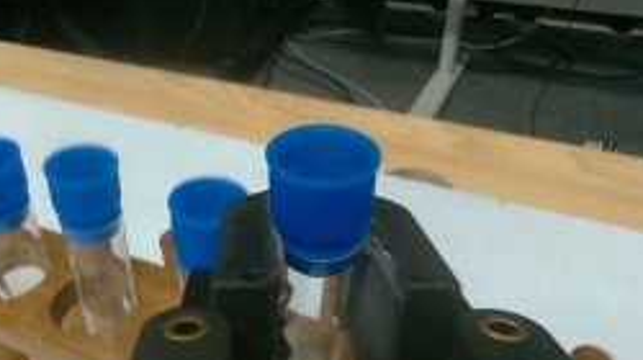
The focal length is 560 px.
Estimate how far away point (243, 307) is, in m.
0.074
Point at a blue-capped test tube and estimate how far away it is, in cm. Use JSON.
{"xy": [81, 168], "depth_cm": 12.3}
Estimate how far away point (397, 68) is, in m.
1.759
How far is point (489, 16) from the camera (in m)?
1.941
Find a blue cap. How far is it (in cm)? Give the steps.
Position in the image: (322, 158)
Edge pixels: (322, 124), (322, 273)
Size in the image = 273 - 124 = 149 px
Physical size: about 2.0 cm
Distance = focal length * physical size / size in the image = 560 * 2.0 / 149 = 7.5 cm
